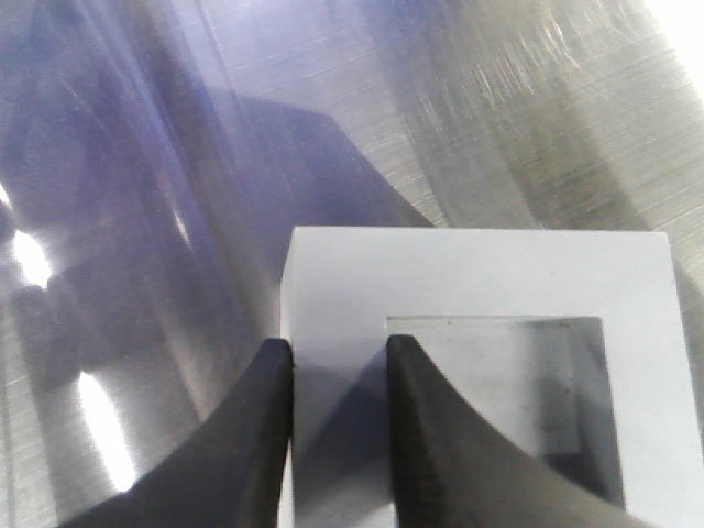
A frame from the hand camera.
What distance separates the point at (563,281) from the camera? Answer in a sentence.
As far as I can tell, the point at (563,281) is 130 millimetres from the camera.
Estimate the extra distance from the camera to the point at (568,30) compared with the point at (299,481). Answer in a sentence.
Along the optical axis, the point at (568,30) lies beyond the point at (299,481) by 132 millimetres.
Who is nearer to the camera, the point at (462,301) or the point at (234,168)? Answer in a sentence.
Weighing the point at (462,301) against the point at (234,168) for camera distance, the nearer is the point at (462,301).
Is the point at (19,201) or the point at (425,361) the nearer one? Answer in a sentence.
Of the point at (19,201) and the point at (425,361), the shallower in depth is the point at (425,361).
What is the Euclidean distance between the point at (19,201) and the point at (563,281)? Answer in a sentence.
The point at (19,201) and the point at (563,281) are 182 millimetres apart.
